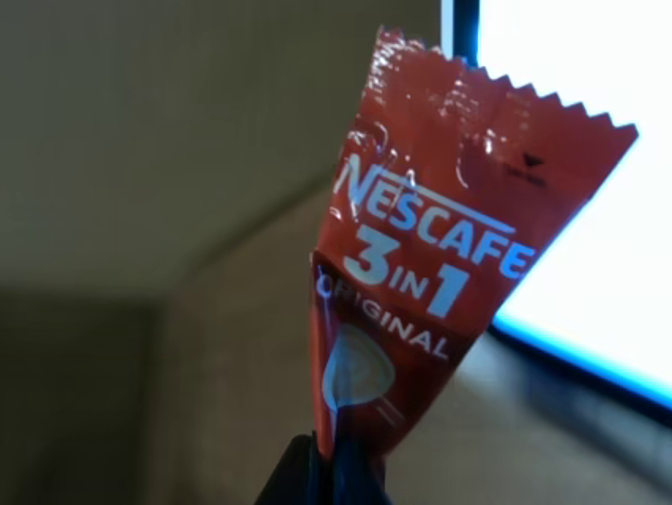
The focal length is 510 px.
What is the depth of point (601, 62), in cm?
15.9
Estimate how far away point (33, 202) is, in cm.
37.7
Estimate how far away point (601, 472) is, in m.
0.144
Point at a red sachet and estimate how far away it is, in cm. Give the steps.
Location: (475, 166)
Opposite edges: (364, 447), (509, 82)
Apparent size = √((509 − 364)² + (447 − 82)²) = 393 px
Actual size ≈ 5.6 cm
Depth = focal length × actual size / apparent size = 510 × 5.6 / 393 = 7.3 cm
